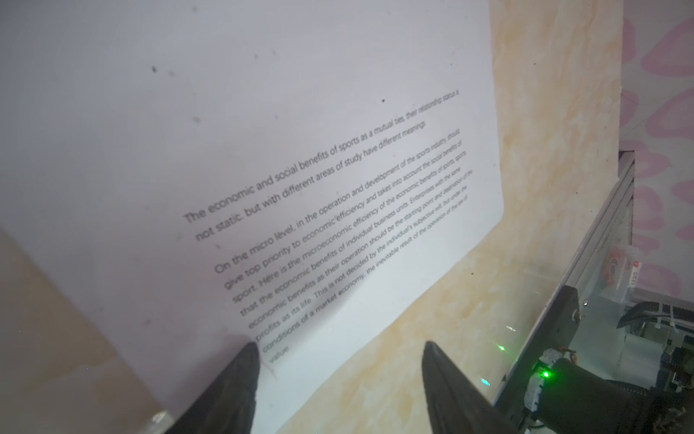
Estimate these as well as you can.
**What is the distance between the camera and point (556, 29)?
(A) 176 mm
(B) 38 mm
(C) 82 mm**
A

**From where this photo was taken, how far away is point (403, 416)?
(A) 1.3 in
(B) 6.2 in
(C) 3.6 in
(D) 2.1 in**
B

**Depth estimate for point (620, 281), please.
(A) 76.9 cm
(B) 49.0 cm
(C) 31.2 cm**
C

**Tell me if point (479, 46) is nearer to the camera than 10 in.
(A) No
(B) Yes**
B

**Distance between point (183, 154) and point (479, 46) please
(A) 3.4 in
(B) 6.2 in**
B

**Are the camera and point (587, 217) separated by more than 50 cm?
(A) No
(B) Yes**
A

